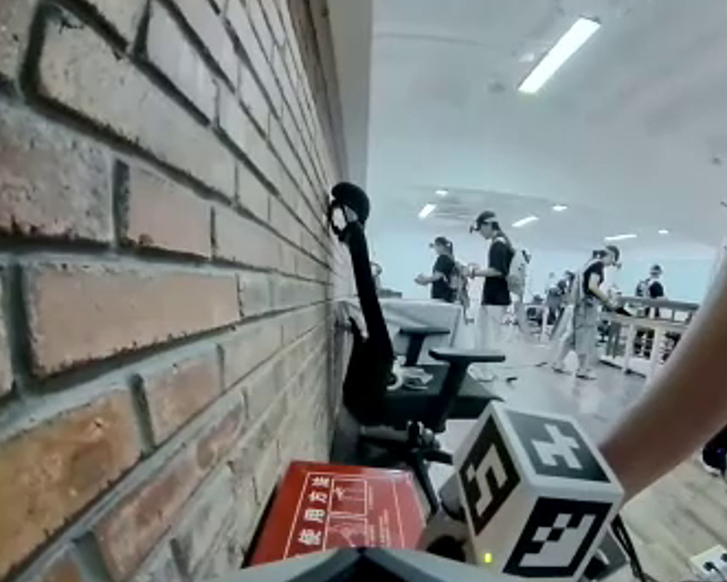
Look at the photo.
How much more distant than the point at (161, 273) is the point at (247, 385) (centimeters)? A rough figure will do. Number only. 15
How far does the camera sit from the point at (411, 143) (centimeters)? A rough figure will do. Number only. 387
Please report the distance between the lens and the point at (556, 211). I need it in centimeters. A rough figure will do. Number only. 441
What's the depth of the point at (214, 334) in this frame (centimeters)? A rough figure will do. Number only. 27
Less than 60 centimetres between the lens and the point at (400, 422)? Yes or no? no
